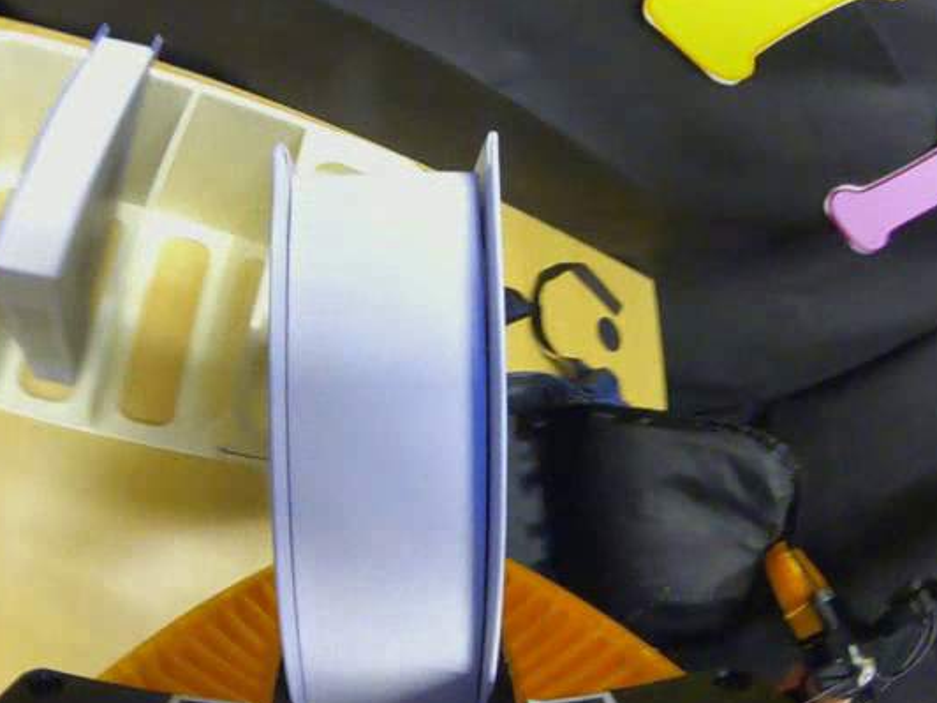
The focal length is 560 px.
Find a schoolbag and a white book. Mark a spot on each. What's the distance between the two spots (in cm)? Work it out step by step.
Schoolbag: at (664, 495), depth: about 43.9 cm
White book: at (388, 460), depth: about 9.8 cm
Difference in the image plane: about 28.1 cm
Depth difference = 43.9 - 9.8 = 34.1 cm
Straight-line distance = sqrt(difference in the image plane^2 + depth difference^2) = sqrt(28.1^2 + 34.1^2) = 44.2 cm
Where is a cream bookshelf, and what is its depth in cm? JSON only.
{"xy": [192, 168], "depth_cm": 38.6}
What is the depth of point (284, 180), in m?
0.10
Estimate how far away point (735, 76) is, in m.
0.41
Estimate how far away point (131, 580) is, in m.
0.35
